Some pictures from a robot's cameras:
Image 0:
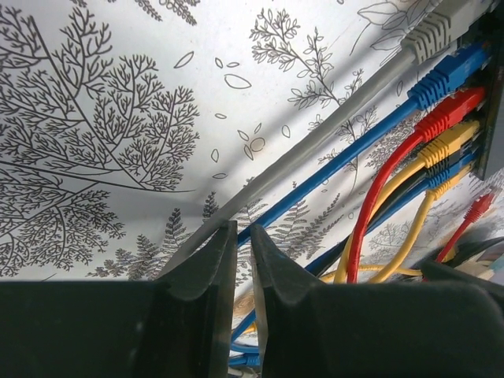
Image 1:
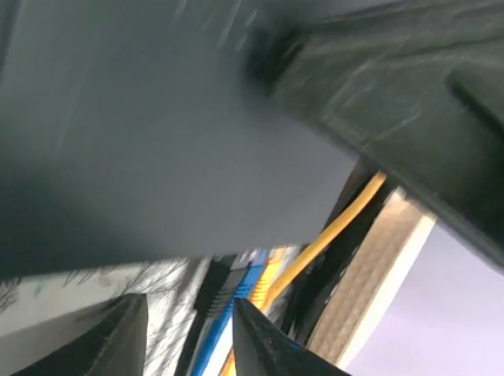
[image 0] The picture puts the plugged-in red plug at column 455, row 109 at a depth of 15.2 cm.
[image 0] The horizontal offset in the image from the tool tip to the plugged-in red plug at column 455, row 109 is 10.6 cm right.
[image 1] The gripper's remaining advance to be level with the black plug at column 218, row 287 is 1.0 cm.
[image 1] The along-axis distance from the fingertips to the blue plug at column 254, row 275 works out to 2.3 cm.
